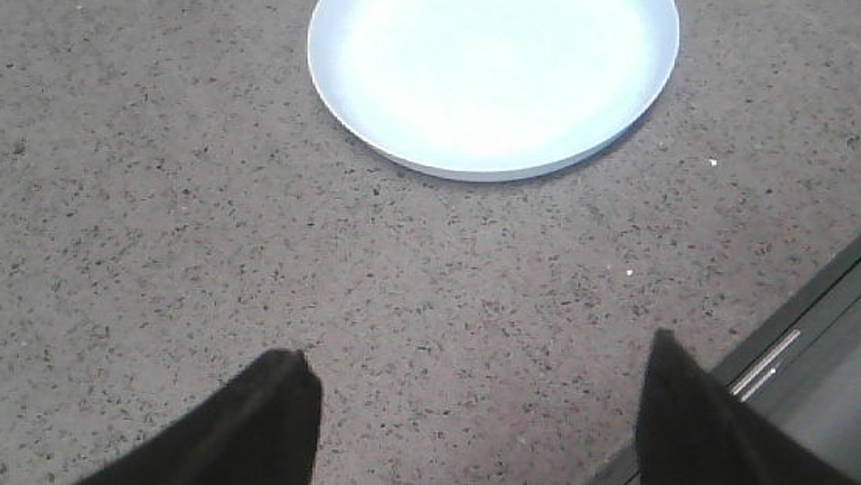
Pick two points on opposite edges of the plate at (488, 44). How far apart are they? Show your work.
True size ≈ 18.1 cm
Opposite edges: (308, 45), (676, 45)
Apparent size = 676 - 308 = 368 px
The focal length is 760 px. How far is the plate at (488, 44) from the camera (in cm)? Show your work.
Distance from the camera = focal length * true size / apparent size = 760 * 18.1 / 368 = 37.4 cm
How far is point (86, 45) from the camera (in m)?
0.421
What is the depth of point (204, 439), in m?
0.085
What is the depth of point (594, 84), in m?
0.375
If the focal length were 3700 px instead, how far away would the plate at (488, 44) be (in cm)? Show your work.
Distance from the camera = focal length * true size / apparent size = 3700 * 18.1 / 368 = 182.0 cm
